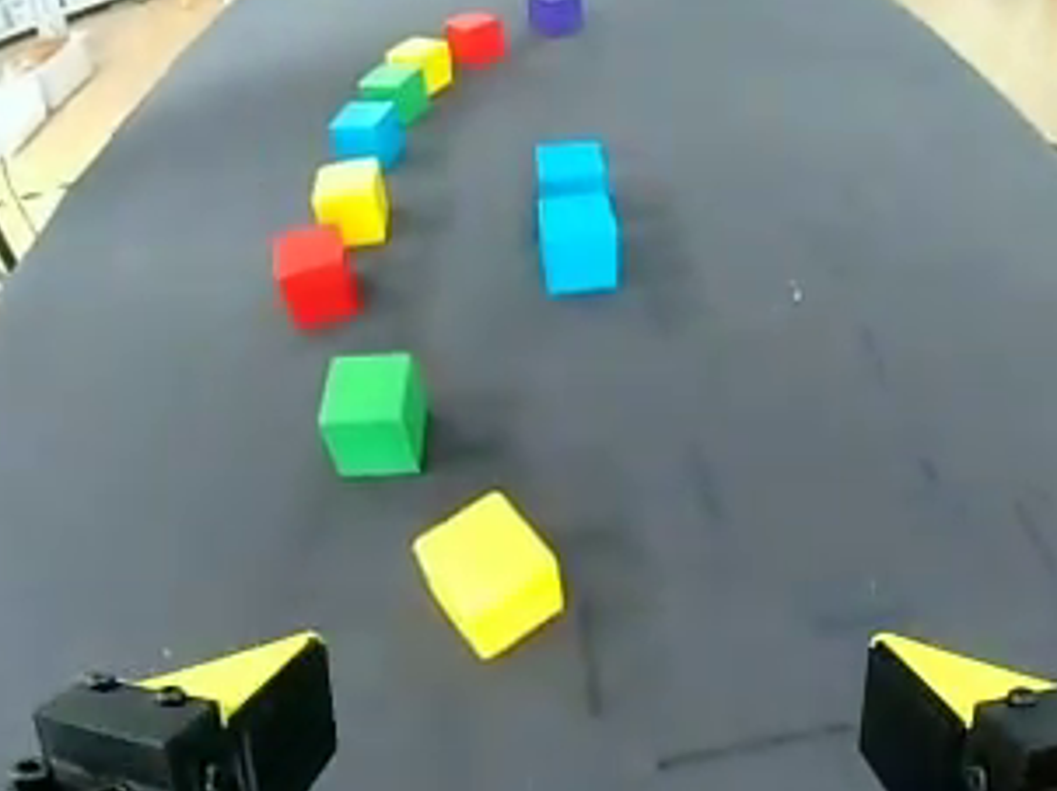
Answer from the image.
<question>Along the viewing direction, how far away is the end yellow cube (centimetres)? Just the number.</question>
<answer>19.0</answer>
<question>Is the width of the end yellow cube above 2 cm? Reply YES or NO.</question>
<answer>YES.</answer>
